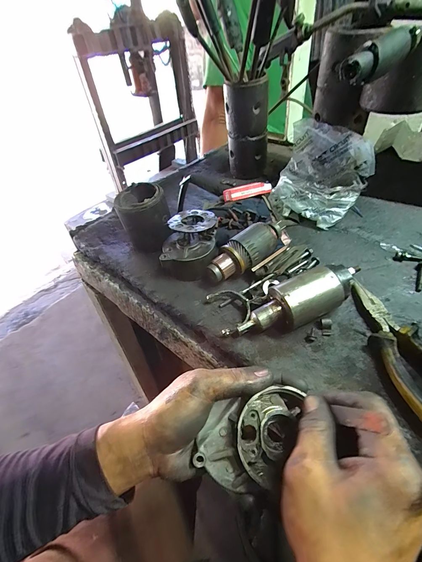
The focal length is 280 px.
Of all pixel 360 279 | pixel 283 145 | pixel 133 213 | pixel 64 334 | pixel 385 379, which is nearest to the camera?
pixel 385 379

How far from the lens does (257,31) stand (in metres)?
0.407

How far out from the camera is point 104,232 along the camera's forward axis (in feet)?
1.671

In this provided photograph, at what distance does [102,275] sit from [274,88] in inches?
22.92

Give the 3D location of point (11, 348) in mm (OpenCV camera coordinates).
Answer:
(-1007, 344, 1395)

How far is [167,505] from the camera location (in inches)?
18.53

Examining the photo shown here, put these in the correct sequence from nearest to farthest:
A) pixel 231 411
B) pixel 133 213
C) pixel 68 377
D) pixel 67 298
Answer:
pixel 231 411 < pixel 133 213 < pixel 68 377 < pixel 67 298

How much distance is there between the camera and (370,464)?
0.532 ft

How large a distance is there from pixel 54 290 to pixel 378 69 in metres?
2.299

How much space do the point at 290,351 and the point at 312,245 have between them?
192 millimetres

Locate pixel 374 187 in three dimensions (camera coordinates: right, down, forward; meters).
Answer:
(0.293, -0.168, 0.493)

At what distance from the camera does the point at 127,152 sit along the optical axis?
2.520 metres

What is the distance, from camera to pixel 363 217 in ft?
1.515

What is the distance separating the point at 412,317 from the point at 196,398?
10.89 inches

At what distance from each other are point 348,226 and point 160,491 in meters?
0.550

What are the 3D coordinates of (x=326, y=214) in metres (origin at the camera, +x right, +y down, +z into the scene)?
(0.189, -0.110, 0.451)

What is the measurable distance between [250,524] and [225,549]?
0.317 metres

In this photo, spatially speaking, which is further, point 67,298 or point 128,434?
point 67,298

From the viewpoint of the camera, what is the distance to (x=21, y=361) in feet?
4.354

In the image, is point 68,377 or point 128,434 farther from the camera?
point 68,377

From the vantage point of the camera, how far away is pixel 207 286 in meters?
0.400

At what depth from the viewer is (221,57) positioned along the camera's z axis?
506 mm

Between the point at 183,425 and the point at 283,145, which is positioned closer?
the point at 183,425
